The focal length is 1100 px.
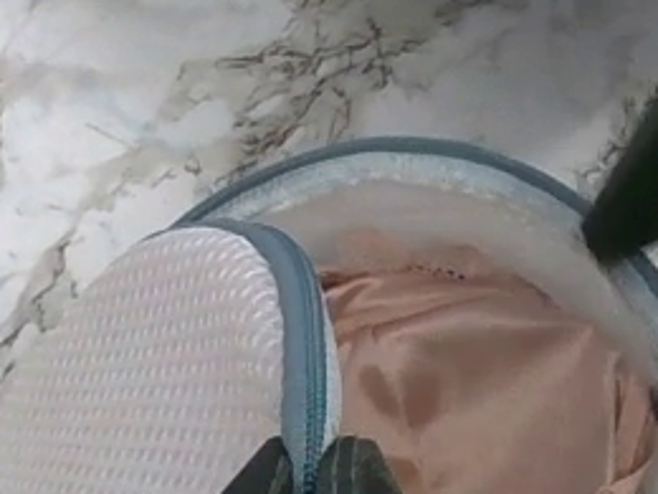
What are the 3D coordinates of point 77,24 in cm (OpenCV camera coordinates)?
(-10.3, -9.0, 45.9)

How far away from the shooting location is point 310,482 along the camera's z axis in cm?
12.6

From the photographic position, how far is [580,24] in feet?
1.75

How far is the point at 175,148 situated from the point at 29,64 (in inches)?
2.63

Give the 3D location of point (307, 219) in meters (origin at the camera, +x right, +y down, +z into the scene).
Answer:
(-0.005, -0.007, 0.289)

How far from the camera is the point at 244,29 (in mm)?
480

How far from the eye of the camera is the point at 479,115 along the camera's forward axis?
490 millimetres

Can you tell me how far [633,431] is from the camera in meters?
0.28

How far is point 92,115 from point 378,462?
0.34 meters

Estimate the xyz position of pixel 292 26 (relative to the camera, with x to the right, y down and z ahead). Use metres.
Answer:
(-0.016, -0.095, 0.486)

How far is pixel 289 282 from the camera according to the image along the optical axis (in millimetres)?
171

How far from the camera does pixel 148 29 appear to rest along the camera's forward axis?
0.47 meters

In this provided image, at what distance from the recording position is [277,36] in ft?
1.58

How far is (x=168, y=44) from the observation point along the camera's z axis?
0.47 metres

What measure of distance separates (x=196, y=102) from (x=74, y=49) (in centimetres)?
5.3
